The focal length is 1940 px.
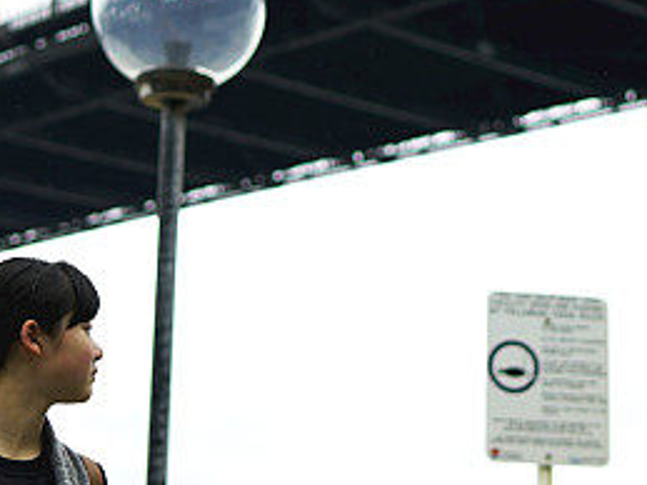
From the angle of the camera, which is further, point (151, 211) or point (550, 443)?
point (151, 211)

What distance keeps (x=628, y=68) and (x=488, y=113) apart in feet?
8.81

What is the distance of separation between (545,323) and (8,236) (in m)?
32.1

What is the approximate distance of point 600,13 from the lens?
2627 centimetres

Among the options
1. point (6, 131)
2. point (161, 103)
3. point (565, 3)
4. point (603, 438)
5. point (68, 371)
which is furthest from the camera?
point (6, 131)

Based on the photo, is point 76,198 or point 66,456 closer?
point 66,456

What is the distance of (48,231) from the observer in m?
37.6

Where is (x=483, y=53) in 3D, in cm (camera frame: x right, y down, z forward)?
(217, -256, 2641)

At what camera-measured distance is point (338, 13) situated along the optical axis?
2483cm

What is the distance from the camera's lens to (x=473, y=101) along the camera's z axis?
29.7m

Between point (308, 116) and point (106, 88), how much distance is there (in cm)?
378

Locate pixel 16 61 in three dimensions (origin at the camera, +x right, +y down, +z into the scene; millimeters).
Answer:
(-4481, -2641, 28220)

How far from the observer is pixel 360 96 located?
29.2 m

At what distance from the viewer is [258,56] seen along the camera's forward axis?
2694 centimetres

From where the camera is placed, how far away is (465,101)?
2969cm

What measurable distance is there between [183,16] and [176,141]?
371mm

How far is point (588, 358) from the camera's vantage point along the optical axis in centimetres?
808

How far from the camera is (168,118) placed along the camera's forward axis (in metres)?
5.24

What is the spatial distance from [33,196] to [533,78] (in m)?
12.4

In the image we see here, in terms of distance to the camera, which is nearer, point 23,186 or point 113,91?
point 113,91

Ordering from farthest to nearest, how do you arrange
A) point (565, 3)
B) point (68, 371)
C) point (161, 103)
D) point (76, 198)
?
point (76, 198) → point (565, 3) → point (161, 103) → point (68, 371)

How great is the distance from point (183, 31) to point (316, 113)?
2544 centimetres

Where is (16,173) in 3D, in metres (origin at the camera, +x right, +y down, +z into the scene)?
(-5.57, -1.25, 35.13)
